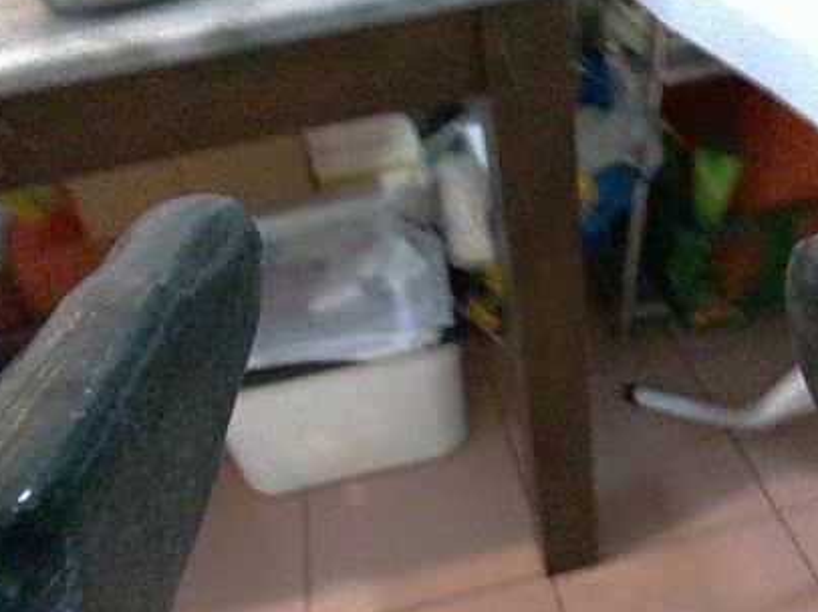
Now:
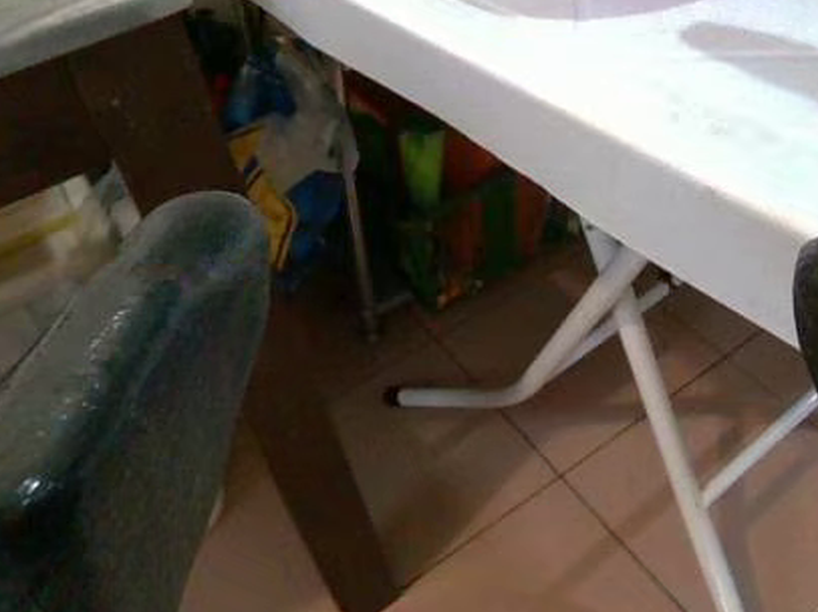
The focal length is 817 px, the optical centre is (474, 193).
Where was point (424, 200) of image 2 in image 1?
[706, 217]
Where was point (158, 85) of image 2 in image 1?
[539, 41]
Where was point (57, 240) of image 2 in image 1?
[387, 178]
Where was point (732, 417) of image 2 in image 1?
out of view
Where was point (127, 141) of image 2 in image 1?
[505, 80]
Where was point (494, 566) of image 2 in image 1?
[693, 570]
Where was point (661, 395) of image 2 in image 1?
out of view
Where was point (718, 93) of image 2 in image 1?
out of view
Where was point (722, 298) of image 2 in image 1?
out of view
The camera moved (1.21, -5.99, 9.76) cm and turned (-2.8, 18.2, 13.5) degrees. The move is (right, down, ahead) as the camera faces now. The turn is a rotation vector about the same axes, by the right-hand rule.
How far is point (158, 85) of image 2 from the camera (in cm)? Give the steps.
Match in image 1: (539, 41)
Lens distortion: small
With the camera's turn undone = (539, 41) rotated by (2.8, -18.2, -13.5) degrees = (233, 14)
Parallax in x = 233 - 158 = 75 px
Pixels from centre = 233 - 474 = -241 px
Depth = (focal length × move right - pixels from centre × move ahead) / parallax = (817 × 1.21 - (-241) × 9.76) / 75 = (988.57 - (-2352.16)) / 75 = 3340.73 / 75 = 44.5 cm
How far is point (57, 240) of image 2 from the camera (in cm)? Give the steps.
Match in image 1: (387, 178)
Lens distortion: small
With the camera's turn undone = (387, 178) rotated by (2.8, -18.2, -13.5) degrees = (101, 190)
Parallax in y = 190 - 240 = -50 px
Pixels from centre = 190 - 193 = -3 px
Depth = (focal length × move down - pixels from centre × move ahead) / parallax = (817 × (-5.99) - (-3) × 9.76) / (-50) = (-4893.83 - (-29.28)) / (-50) = -4864.55 / (-50) = 97.3 cm
